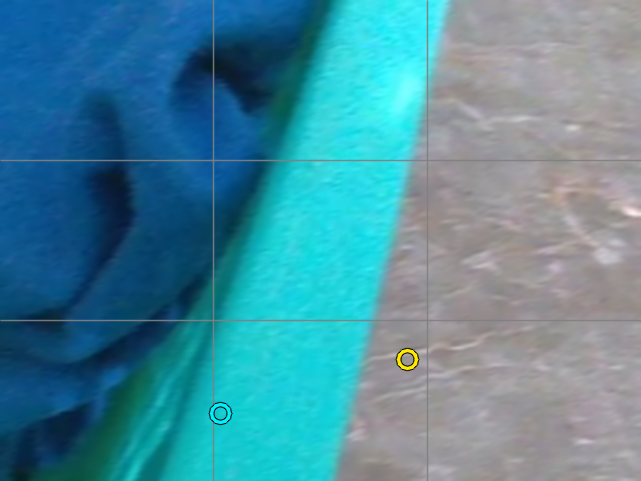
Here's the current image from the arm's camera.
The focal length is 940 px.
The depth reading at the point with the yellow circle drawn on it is 218 mm.
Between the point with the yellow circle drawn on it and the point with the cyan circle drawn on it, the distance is 140 mm.
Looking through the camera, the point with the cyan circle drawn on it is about 81 mm away.
